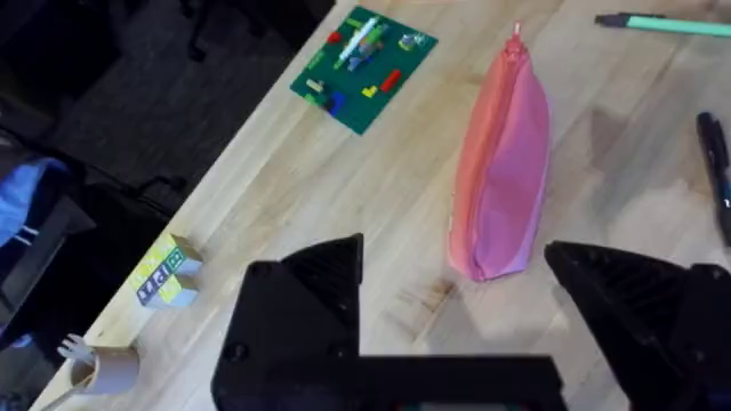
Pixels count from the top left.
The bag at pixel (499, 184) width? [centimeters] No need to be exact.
Just about 8 cm.
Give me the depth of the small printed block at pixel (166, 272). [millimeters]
Maybe 562 mm.
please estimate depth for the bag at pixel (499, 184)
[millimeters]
The depth is 361 mm.
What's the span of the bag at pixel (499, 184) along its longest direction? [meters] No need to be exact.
Approximately 0.23 m.
